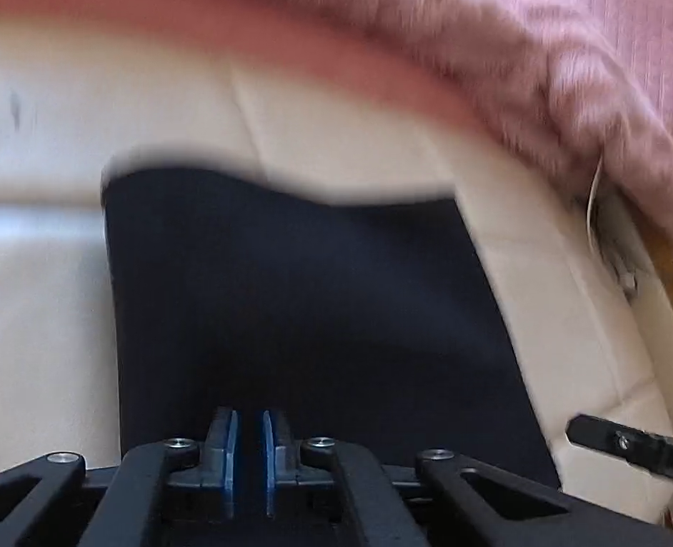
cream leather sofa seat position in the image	[5, 245]
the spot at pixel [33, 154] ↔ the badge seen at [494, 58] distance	Can't see any badge
